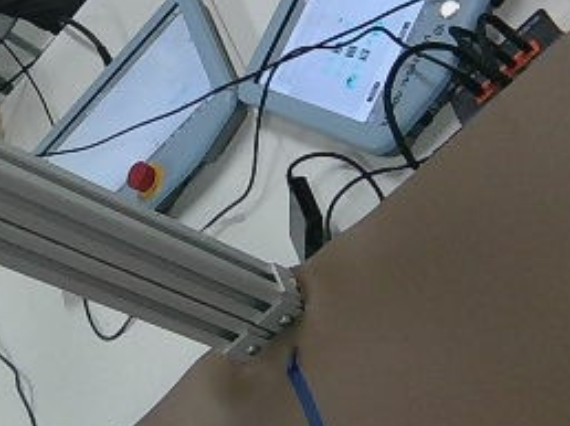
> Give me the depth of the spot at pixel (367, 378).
63.9 cm
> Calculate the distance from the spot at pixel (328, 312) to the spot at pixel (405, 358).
7.1 cm
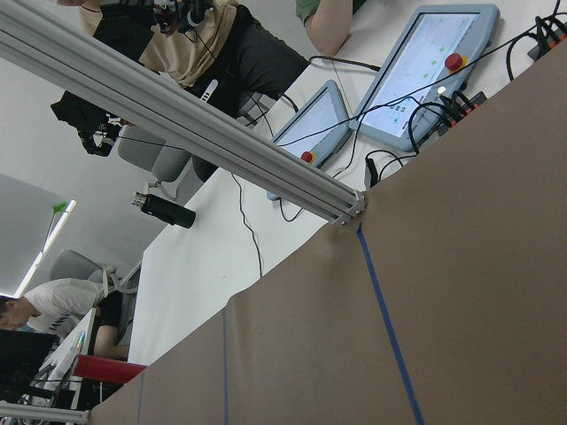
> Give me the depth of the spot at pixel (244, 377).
76.2 cm
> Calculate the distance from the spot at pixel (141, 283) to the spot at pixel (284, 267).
110.4 cm
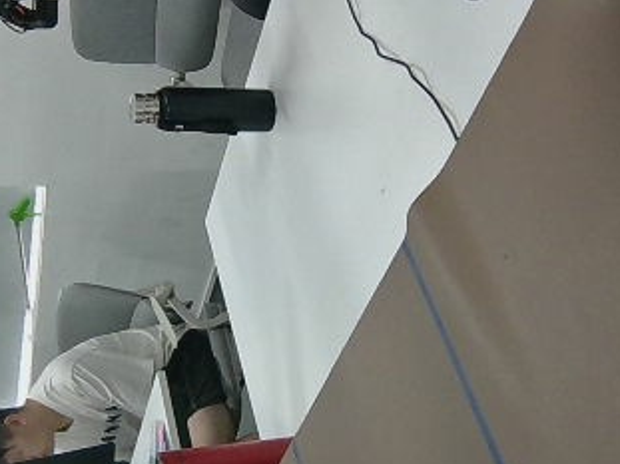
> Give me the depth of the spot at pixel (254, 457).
135.2 cm
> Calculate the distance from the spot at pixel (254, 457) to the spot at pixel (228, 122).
51.6 cm
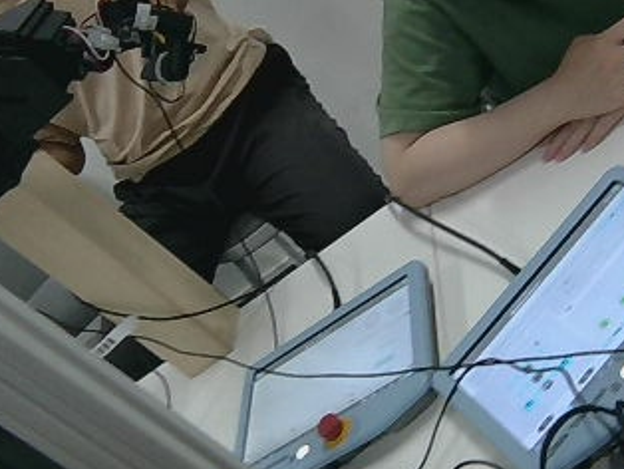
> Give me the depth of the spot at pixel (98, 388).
53.4 cm
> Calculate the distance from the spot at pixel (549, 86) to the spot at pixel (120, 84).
84.8 cm
